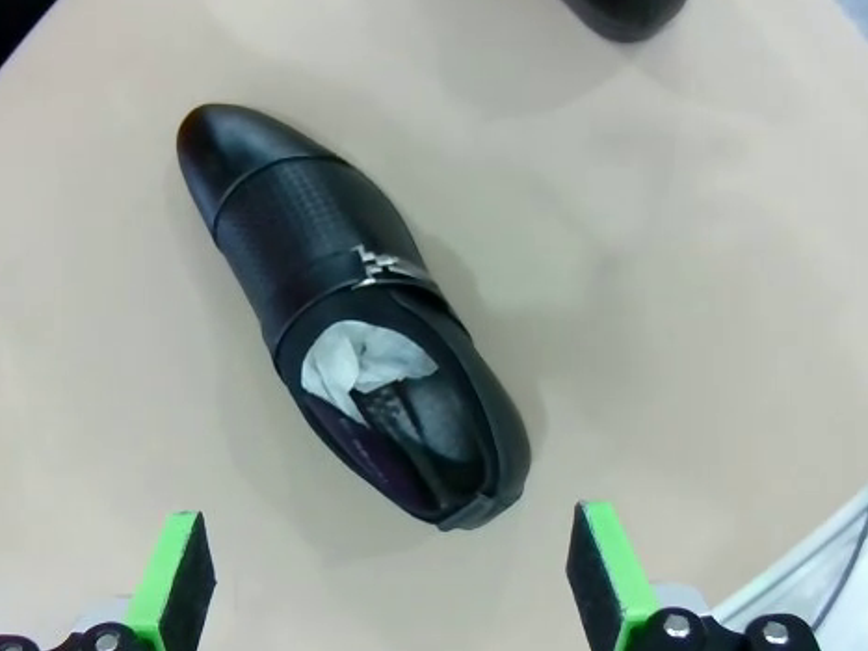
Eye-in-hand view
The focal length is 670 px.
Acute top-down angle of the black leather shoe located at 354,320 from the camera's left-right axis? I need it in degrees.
52

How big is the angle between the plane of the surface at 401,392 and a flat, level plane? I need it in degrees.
23

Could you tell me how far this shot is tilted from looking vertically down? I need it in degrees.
10

